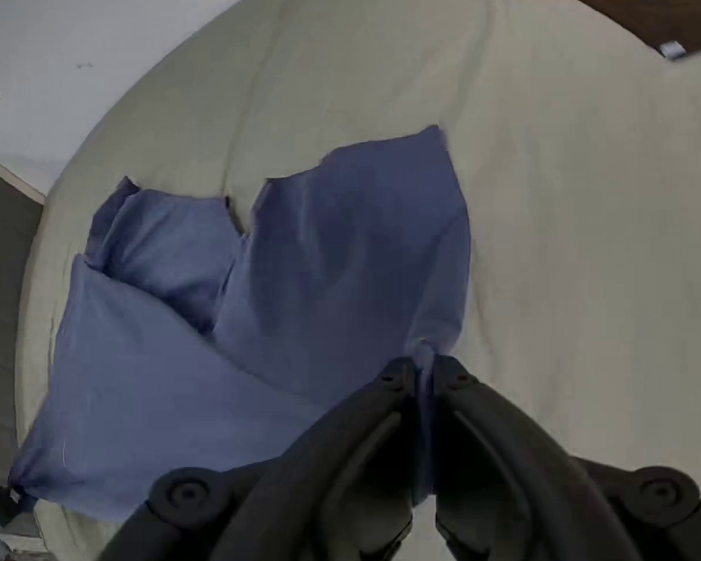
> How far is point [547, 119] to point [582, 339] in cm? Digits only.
15.7
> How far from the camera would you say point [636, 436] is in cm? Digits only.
11.7
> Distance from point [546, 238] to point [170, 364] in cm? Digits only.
31.1
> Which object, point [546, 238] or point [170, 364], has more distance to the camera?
point [170, 364]
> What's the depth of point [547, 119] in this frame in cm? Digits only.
18.5
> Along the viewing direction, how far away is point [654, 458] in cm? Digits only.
10.8
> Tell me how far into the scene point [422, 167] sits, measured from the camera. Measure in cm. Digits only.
21.5
